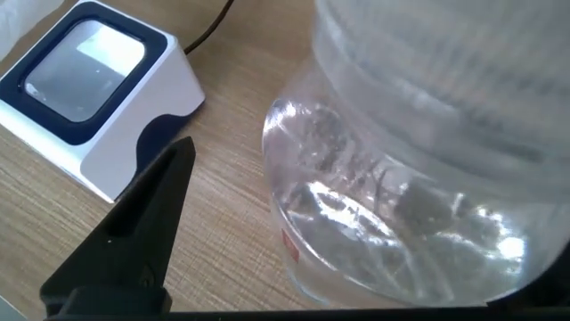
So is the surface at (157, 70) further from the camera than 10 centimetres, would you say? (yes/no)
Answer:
Yes
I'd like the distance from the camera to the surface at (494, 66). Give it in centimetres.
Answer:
23.0 centimetres
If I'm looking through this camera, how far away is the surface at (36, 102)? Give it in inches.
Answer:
6.9 inches
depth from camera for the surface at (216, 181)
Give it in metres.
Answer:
0.209 metres
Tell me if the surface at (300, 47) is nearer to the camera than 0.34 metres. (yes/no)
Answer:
Yes
